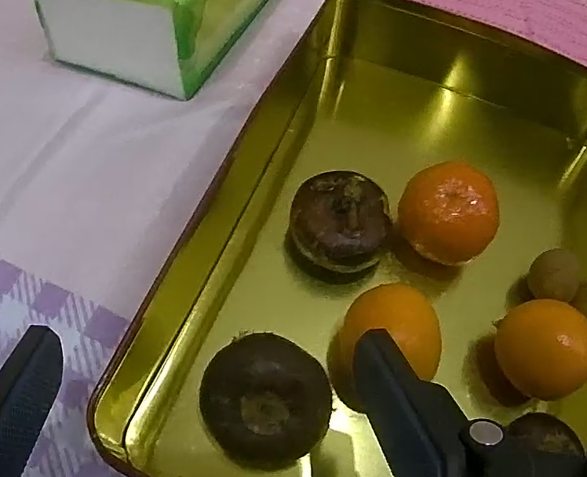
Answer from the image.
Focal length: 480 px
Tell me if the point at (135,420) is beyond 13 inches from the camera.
no
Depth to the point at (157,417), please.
6.6 inches
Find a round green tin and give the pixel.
round green tin not found
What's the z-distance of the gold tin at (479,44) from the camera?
9.5 inches
